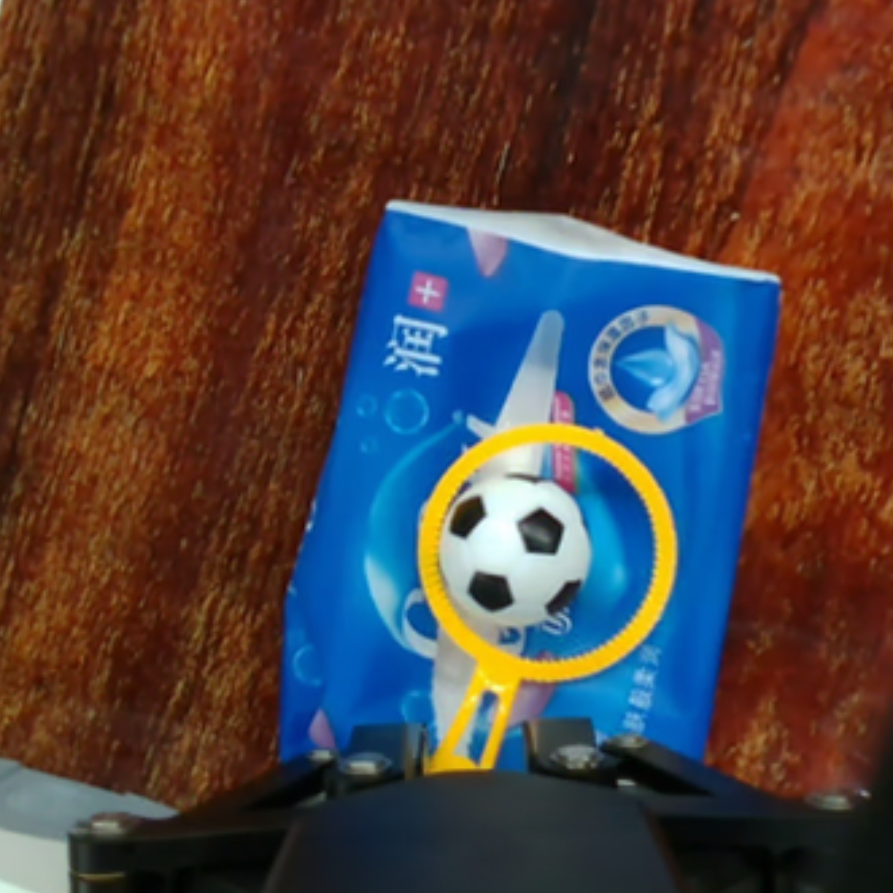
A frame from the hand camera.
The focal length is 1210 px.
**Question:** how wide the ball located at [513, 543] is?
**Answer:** about 3.3 centimetres

